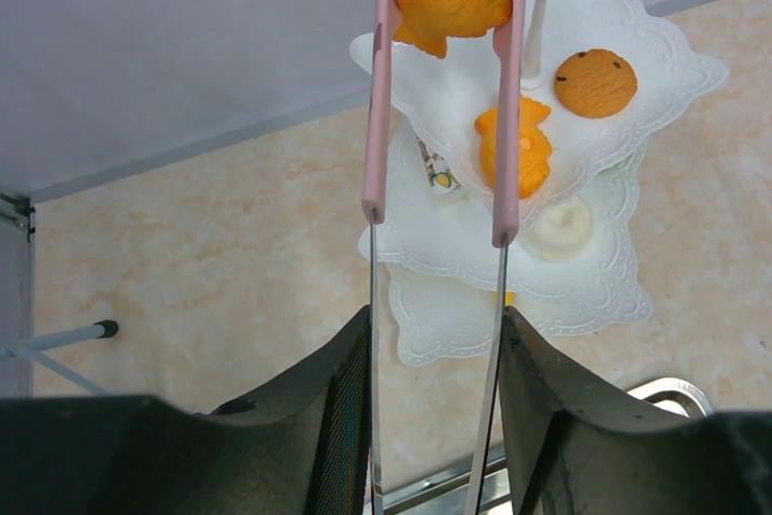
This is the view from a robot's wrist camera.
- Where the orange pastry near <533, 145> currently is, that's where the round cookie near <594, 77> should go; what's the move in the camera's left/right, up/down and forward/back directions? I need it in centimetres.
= left by 3.6, then down by 4.0, then back by 1.6
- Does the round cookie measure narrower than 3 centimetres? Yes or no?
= No
